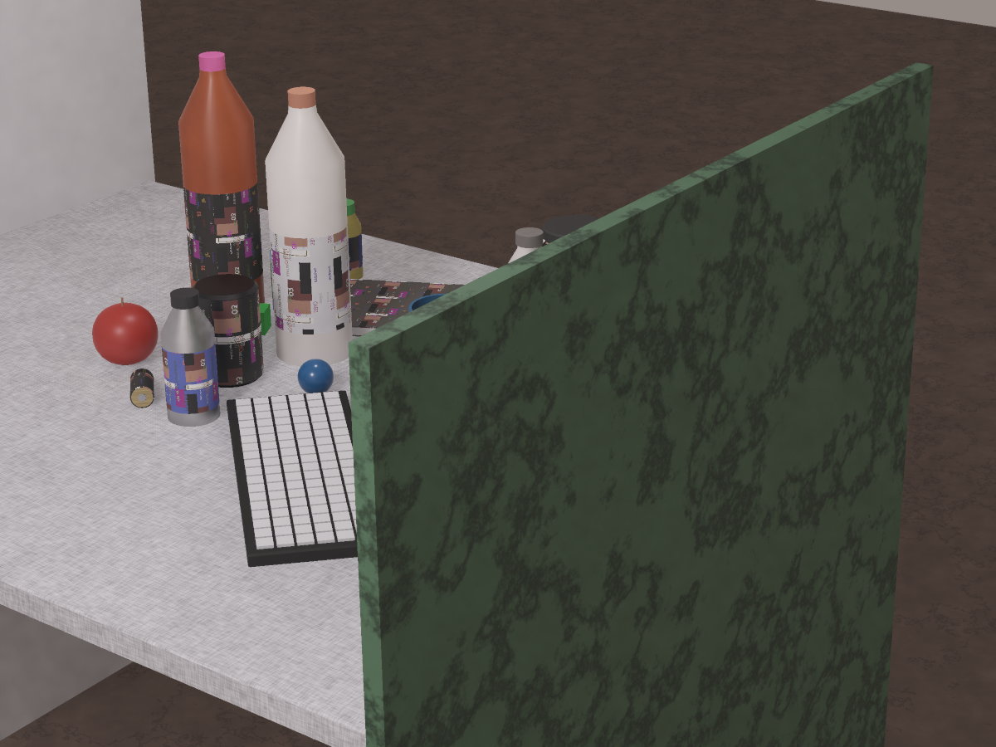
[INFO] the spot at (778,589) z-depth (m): 2.22
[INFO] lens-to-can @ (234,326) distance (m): 2.31
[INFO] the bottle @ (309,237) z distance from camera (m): 2.33
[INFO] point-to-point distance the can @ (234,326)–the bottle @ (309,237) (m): 0.13
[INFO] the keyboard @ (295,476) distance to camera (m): 2.10
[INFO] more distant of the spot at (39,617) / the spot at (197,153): spot at (197,153)
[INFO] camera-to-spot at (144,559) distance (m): 1.98
